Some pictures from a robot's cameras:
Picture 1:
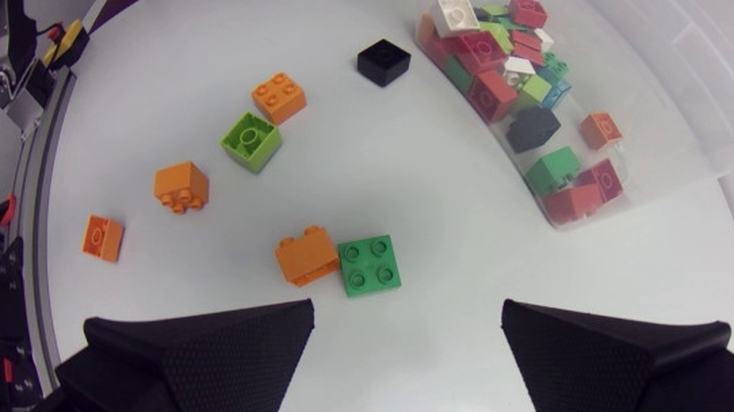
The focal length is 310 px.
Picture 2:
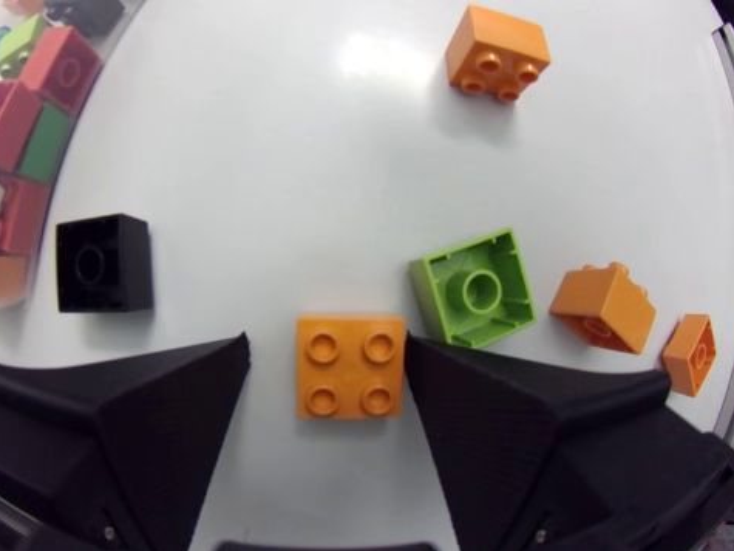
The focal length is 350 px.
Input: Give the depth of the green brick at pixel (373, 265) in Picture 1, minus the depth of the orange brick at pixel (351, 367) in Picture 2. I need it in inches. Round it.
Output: 3 inches.
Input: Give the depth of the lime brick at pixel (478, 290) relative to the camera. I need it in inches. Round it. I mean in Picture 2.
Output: 4 inches.
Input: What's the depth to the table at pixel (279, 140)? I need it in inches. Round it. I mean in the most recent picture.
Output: 5 inches.
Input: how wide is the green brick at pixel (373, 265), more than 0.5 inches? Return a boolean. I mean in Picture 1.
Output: True
